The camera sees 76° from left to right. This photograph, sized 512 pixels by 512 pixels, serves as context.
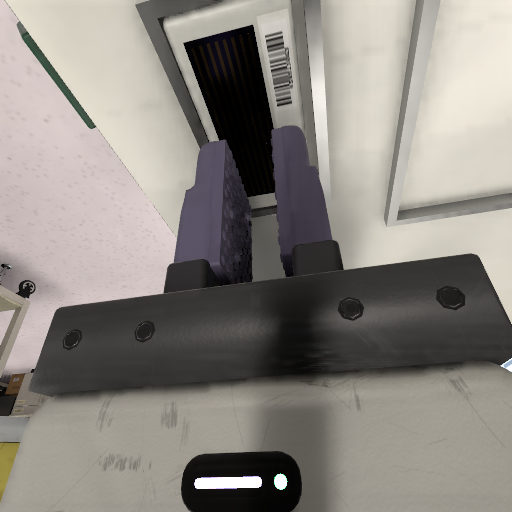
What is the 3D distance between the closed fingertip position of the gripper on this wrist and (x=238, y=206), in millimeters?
19

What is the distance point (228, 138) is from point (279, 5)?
5.1 centimetres

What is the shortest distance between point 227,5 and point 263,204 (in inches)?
3.56

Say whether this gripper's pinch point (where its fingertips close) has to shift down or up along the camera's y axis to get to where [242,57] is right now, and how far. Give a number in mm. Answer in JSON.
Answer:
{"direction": "up", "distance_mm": 37}

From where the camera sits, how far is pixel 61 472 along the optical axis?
0.057 metres

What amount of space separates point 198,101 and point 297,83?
0.126ft

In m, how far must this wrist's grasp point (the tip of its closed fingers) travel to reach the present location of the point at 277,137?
0.022

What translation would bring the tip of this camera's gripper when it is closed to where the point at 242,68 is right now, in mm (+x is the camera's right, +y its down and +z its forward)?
(-6, -35, -11)

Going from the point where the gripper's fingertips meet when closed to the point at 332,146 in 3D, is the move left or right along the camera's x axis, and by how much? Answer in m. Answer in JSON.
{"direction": "right", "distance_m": 0.035}

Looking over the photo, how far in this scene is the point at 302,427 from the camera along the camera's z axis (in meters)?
0.053

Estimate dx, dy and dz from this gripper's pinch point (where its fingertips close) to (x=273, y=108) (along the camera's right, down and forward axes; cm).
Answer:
(0.5, -2.7, 0.2)

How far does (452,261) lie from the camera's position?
0.207 feet

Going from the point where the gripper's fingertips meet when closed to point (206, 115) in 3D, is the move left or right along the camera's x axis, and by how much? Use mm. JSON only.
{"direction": "left", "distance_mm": 21}

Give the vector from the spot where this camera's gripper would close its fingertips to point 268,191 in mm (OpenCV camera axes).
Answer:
(5, -1, 40)

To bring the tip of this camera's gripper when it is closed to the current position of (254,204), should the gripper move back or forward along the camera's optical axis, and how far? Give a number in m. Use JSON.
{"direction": "forward", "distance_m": 0.048}

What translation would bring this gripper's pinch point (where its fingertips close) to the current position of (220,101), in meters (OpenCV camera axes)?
(-0.015, -0.028, -0.001)

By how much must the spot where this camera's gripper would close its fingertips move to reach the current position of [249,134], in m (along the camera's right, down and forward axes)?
(-0.004, -0.020, 0.011)

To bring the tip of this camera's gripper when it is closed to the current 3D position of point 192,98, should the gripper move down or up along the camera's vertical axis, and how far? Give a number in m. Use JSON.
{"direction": "up", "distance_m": 0.029}

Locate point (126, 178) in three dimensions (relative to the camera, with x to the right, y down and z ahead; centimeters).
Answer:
(-69.2, -41.4, 174.0)

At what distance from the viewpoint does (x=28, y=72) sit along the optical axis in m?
1.276
